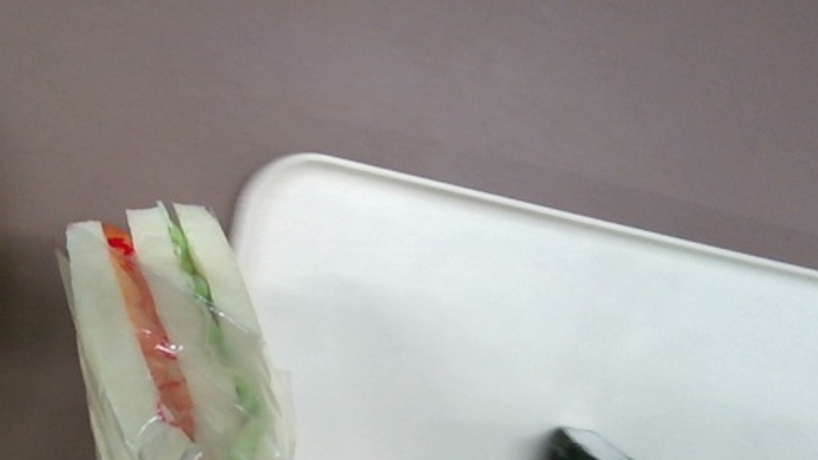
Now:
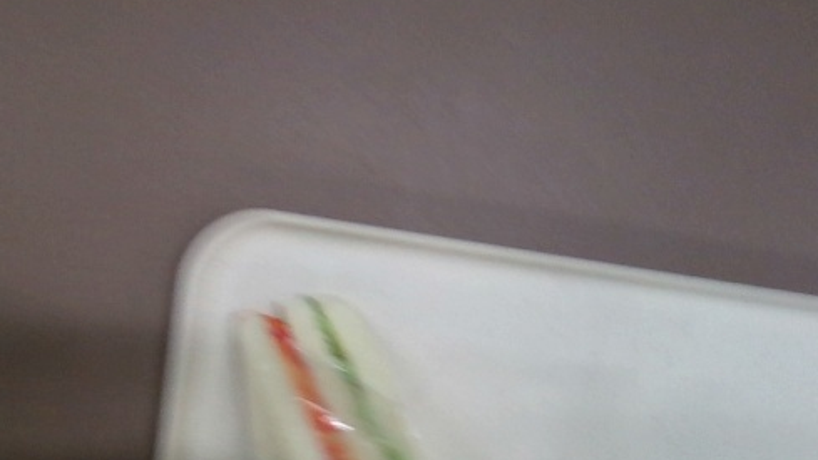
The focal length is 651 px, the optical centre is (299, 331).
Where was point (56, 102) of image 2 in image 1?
[141, 47]
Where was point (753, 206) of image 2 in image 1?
[748, 180]
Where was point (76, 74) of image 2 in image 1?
[160, 23]
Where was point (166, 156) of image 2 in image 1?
[233, 100]
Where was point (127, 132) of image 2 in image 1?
[201, 77]
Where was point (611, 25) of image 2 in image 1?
[635, 7]
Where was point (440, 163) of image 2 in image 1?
[471, 122]
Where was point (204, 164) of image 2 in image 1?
[265, 110]
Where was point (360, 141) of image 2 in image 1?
[402, 98]
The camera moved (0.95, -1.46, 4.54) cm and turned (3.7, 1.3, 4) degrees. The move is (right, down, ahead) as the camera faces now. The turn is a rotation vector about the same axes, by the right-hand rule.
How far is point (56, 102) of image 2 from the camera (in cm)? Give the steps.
Match in image 1: (141, 47)
Lens distortion: small
Corrected for the turn = (141, 47) rotated by (-3.7, -1.3, -4) degrees = (112, 106)
Shift in x = 112 − 56 = 56 px
Pixels from centre = 112 − 299 = -187 px
Depth = (focal length × move right − pixels from centre × move ahead) ÷ shift = (651 × 0.95 − (-187) × 4.54) ÷ 56 = (618.45 − (-848.98)) ÷ 56 = 1467.43 ÷ 56 = 26.2 cm
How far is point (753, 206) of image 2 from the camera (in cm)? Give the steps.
Match in image 1: (748, 180)
Lens distortion: small
Corrected for the turn = (748, 180) rotated by (-3.7, -1.3, -4) degrees = (711, 196)
Shift in x = 711 − 753 = -42 px
Pixels from centre = 711 − 299 = 412 px
Depth = (focal length × move right − pixels from centre × move ahead) ÷ shift = (651 × 0.95 − 412 × 4.54) ÷ (-42) = (618.45 − 1870.48) ÷ (-42) = -1252.03 ÷ (-42) = 29.8 cm
